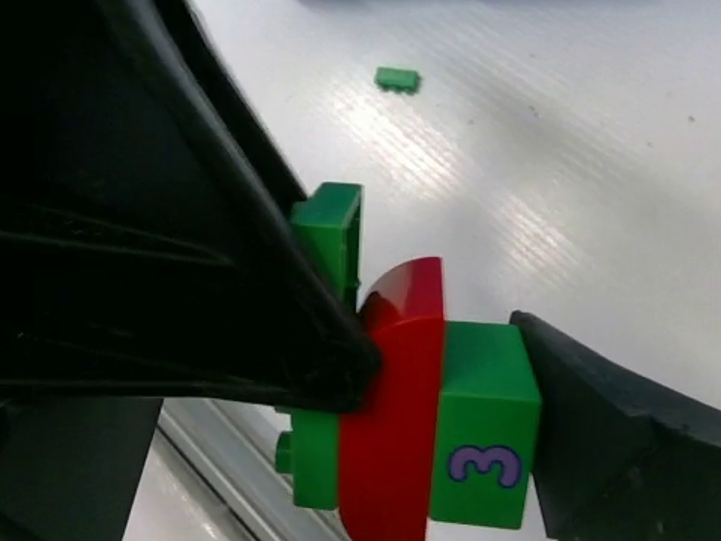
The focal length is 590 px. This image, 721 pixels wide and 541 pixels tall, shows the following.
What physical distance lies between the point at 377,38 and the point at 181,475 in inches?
11.78

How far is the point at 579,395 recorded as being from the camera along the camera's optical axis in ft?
0.333

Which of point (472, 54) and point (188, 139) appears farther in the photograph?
point (472, 54)

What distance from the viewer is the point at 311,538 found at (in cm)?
35.5

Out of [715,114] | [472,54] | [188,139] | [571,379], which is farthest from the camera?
[472,54]

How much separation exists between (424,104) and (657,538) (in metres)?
0.294

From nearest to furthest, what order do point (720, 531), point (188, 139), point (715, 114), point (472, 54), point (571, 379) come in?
1. point (720, 531)
2. point (188, 139)
3. point (571, 379)
4. point (715, 114)
5. point (472, 54)

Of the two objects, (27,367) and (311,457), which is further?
(311,457)

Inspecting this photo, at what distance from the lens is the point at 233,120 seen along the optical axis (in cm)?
12.6

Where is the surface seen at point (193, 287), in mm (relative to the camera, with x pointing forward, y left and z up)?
(94, 27, -3)

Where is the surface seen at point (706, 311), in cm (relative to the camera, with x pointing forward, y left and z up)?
(28.8, -17.0, -2.0)

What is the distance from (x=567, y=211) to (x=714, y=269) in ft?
0.247

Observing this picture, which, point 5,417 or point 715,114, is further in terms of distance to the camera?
point 715,114

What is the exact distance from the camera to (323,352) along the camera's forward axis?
104 mm

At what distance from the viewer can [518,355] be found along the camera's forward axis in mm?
125

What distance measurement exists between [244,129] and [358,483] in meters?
0.078

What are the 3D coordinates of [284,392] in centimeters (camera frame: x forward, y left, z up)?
(10.4, 1.3, -2.1)

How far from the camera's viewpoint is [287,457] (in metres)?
0.123

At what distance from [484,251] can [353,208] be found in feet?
0.724

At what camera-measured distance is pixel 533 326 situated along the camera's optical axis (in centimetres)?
13.3

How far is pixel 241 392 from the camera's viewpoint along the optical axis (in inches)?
4.04

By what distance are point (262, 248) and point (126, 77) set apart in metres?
0.032

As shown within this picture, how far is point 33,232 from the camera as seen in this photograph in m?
0.080
